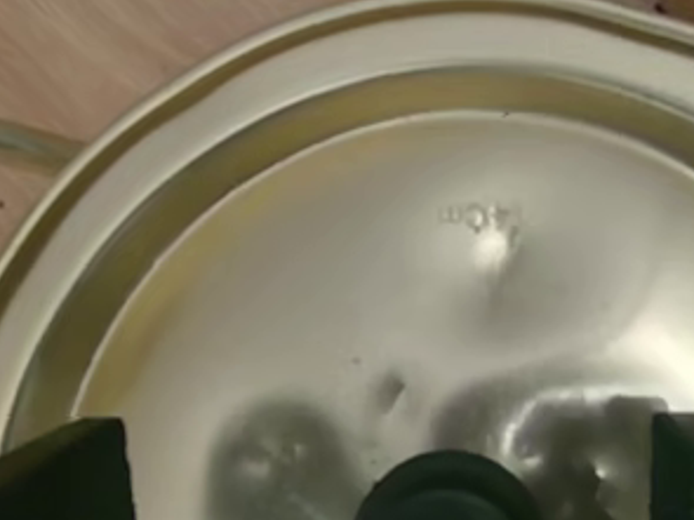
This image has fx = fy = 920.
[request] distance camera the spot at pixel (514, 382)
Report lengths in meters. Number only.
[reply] 0.13
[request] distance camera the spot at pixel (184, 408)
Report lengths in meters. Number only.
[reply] 0.15
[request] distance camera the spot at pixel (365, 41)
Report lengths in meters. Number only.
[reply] 0.14
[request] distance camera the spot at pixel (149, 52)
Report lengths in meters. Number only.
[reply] 0.23
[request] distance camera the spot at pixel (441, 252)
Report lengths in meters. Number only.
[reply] 0.14
